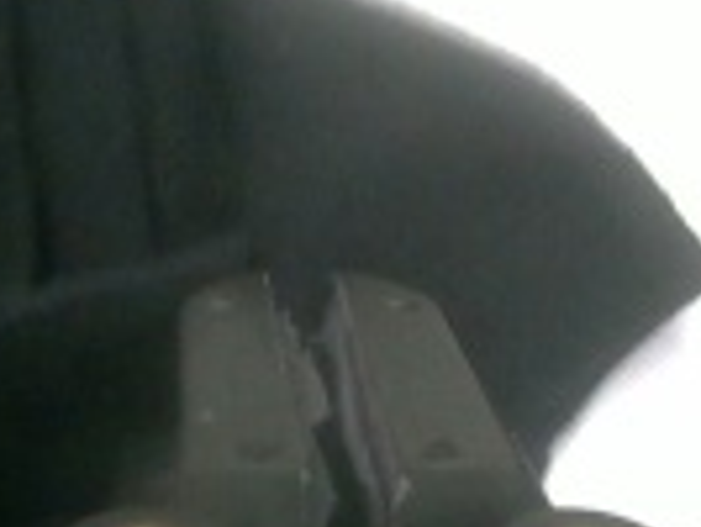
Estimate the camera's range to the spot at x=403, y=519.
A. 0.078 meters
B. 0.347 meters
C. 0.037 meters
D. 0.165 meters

A

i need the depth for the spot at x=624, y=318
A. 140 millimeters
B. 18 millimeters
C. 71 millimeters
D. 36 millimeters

A

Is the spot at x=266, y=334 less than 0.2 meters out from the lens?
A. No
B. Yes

B

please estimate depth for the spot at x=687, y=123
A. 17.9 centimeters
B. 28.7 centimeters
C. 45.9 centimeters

A

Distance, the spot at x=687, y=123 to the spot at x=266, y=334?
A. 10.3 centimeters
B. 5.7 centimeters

A

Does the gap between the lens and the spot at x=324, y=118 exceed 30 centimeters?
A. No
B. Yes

A

